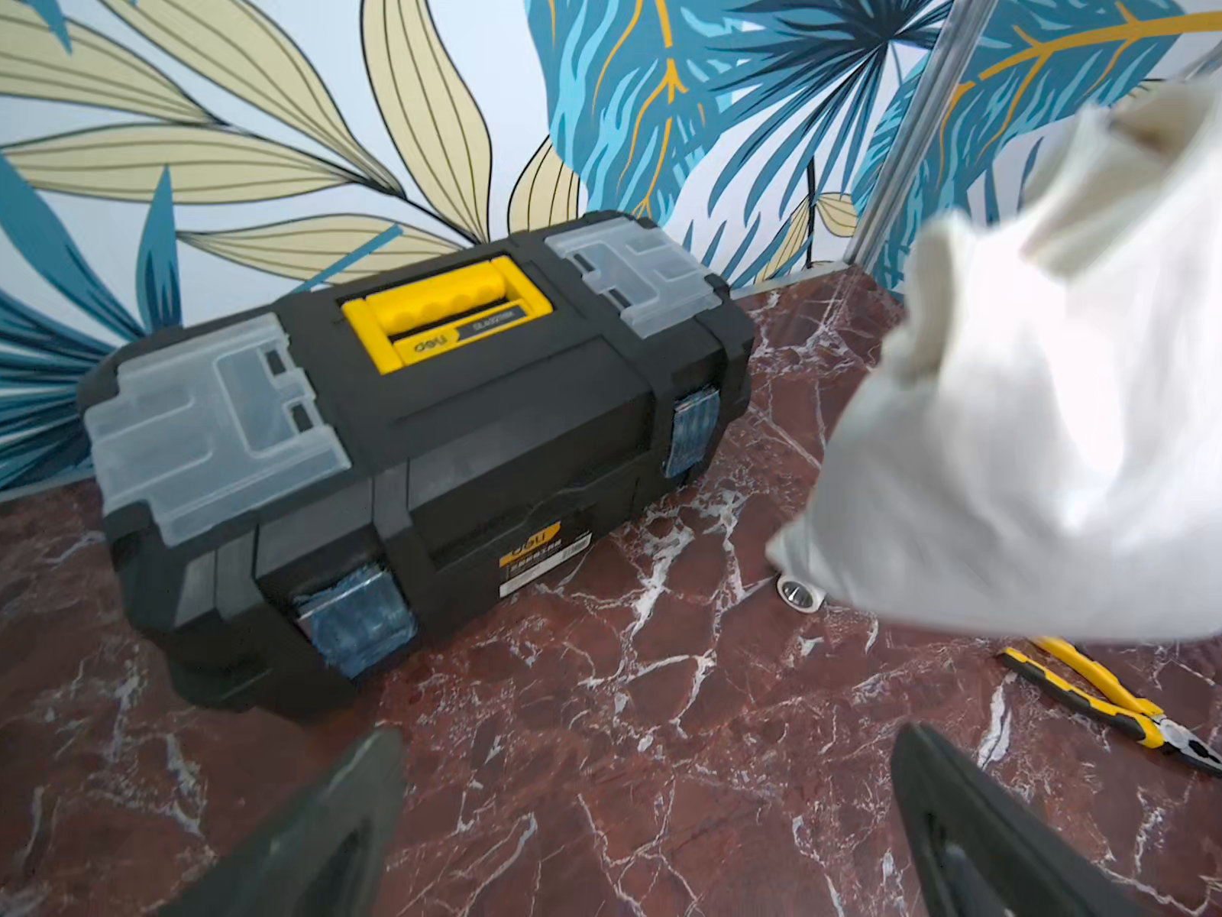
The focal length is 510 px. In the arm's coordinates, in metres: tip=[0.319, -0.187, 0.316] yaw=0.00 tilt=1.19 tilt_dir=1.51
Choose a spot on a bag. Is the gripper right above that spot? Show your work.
Bag: pixel (1088, 414)
Spot straight below the gripper: (571, 875)
Error right in the image ~ 0.096 m
Error up in the image ~ 0.060 m
Image right, in the arm's axes = (cos(yaw), sin(yaw)) = (cos(0.00), sin(0.00)) = (1.000, 0.000)
Image up, in the arm's axes = (-sin(yaw), cos(yaw)) = (0.000, 1.000)
Move = error right * image right + error up * image up = 0.096 * (1.000, 0.000) + 0.060 * (0.000, 1.000) = (0.096, 0.060) m
Goal = tip + move = (0.319, -0.187) + (0.096, 0.060) = (0.415, -0.127) m
Distance to move = sqrt(0.096**2 + 0.060**2) = 0.113 m
Lined up (within 0.02 m)? 0.113 >= 0.02, so no
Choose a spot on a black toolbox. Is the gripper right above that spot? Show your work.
Black toolbox: pixel (421, 444)
Spot straight below the gripper: (571, 875)
Error right in the image ~ -0.106 m
Error up in the image ~ 0.164 m
Image right, in the arm's axes = (cos(yaw), sin(yaw)) = (cos(0.00), sin(0.00)) = (1.000, 0.000)
Image up, in the arm's axes = (-sin(yaw), cos(yaw)) = (0.000, 1.000)
Move = error right * image right + error up * image up = -0.106 * (1.000, 0.000) + 0.164 * (0.000, 1.000) = (-0.106, 0.164) m
Goal = tip + move = (0.319, -0.187) + (-0.106, 0.164) = (0.213, -0.023) m
Distance to move = sqrt((-0.106)**2 + 0.164**2) = 0.195 m
Lined up (within 0.02 m)? 0.195 >= 0.02, so no
